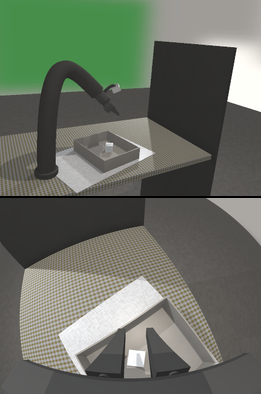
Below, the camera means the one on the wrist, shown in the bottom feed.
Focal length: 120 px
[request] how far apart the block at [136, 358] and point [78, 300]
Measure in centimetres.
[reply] around 22.8 cm
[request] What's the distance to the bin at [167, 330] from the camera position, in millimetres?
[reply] around 289 mm
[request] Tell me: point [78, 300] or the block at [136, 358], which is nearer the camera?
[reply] the block at [136, 358]
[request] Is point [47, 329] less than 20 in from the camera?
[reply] yep
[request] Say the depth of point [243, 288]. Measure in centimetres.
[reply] around 125.7 cm
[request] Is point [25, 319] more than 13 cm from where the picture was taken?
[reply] yep
